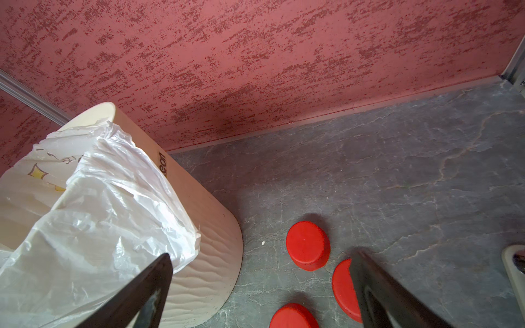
**Question:** Robot hand: nearer to the red cap at (307,238) or to the white bag at (117,219)?
**Answer:** the white bag

